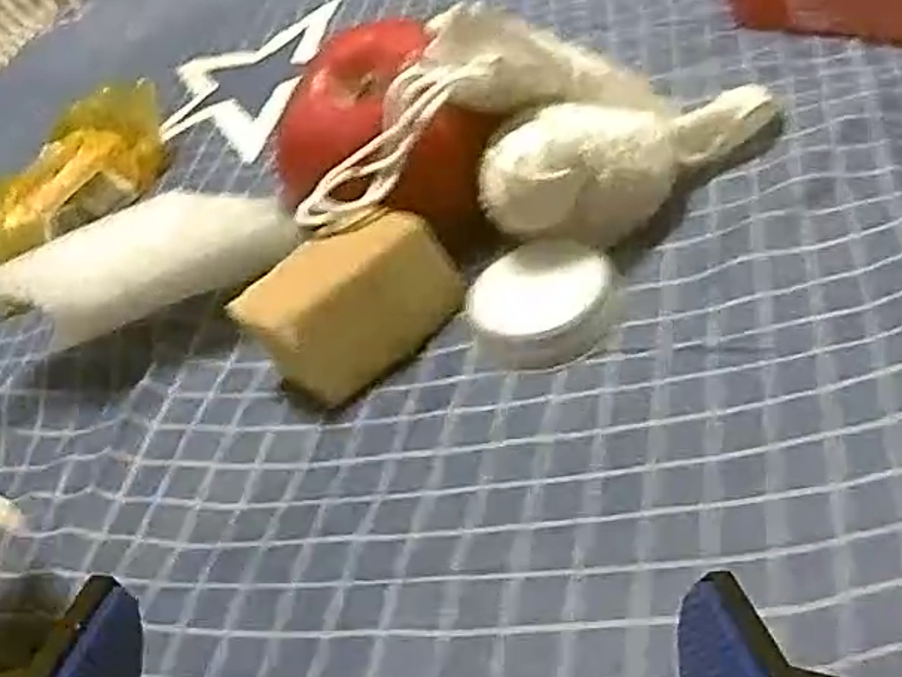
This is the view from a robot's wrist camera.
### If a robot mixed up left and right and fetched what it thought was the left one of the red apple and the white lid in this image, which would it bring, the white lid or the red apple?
the white lid

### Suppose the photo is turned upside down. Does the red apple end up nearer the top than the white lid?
no

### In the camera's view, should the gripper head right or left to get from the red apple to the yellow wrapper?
left

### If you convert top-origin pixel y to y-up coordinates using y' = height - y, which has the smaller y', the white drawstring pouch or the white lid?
the white lid

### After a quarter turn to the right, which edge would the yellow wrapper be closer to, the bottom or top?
top

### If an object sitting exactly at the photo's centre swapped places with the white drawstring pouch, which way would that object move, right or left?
right

